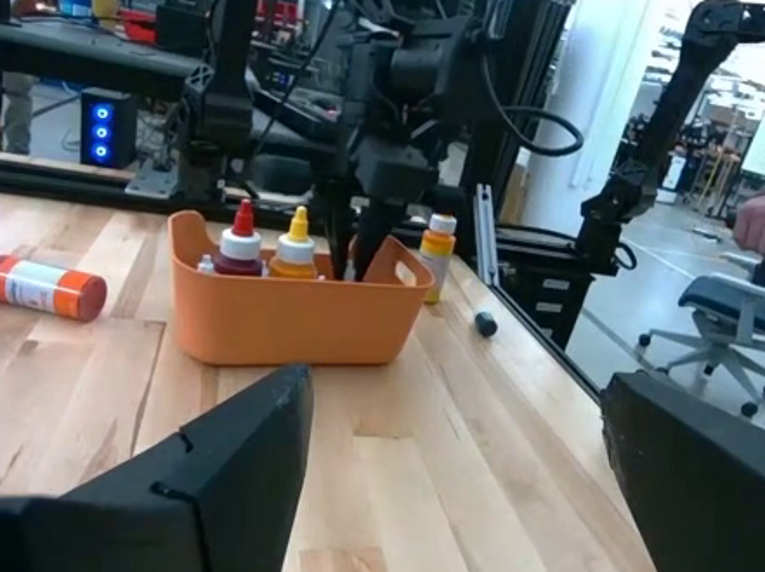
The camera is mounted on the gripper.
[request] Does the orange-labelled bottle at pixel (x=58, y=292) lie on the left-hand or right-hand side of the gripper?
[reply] That's left.
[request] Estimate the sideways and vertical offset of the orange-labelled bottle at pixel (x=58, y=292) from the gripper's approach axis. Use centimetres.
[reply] It's 28.2cm to the left and 9.1cm down in the gripper's frame.
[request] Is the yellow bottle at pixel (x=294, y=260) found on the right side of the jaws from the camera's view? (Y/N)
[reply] N
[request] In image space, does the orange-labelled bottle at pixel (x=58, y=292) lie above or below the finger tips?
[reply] In the 2D image, the orange-labelled bottle at pixel (x=58, y=292) is above the finger tips.
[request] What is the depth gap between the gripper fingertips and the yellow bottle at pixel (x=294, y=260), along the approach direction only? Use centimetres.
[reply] Around 33.0cm to go.
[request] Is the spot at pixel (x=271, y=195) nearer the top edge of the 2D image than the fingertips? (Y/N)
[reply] Y.
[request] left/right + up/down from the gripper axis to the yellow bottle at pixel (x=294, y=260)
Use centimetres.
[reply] To center the yellow bottle at pixel (x=294, y=260) on the tool axis, the gripper moves 10.5cm to the left and 7.4cm down.
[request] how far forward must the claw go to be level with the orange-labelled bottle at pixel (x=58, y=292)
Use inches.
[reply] Close to 11.9in.
